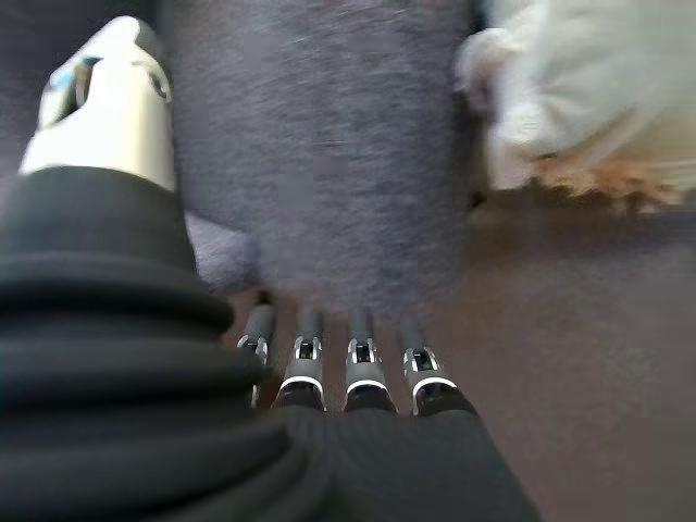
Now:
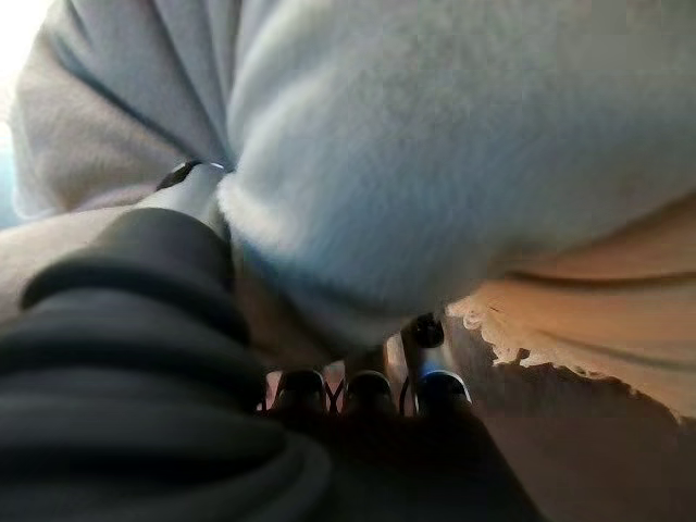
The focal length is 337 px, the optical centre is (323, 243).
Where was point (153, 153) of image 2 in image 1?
out of view
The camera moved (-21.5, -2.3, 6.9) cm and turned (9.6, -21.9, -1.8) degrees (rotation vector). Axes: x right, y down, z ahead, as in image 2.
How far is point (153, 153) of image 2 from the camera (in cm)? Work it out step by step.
Same point in image 1: out of view, so can't triangulate
Depth by eye ≈ 9.7 cm
